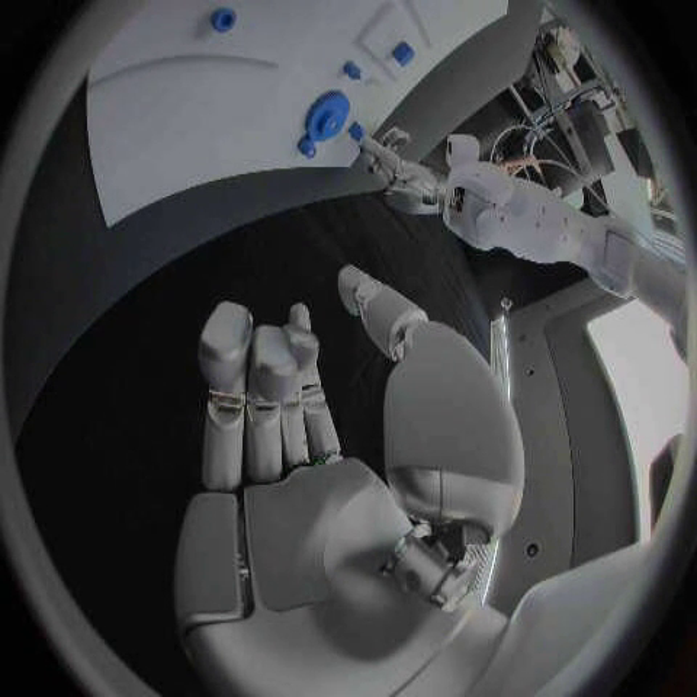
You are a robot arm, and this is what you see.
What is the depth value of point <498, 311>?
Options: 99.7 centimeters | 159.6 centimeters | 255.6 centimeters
255.6 centimeters
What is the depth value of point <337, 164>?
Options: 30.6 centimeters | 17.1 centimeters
30.6 centimeters
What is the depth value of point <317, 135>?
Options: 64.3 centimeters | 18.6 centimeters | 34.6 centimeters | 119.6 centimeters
18.6 centimeters
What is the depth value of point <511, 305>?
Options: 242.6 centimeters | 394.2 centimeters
242.6 centimeters
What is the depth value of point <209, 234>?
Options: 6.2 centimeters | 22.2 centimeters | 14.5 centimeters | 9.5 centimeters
22.2 centimeters
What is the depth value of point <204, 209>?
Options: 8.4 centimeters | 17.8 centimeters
17.8 centimeters
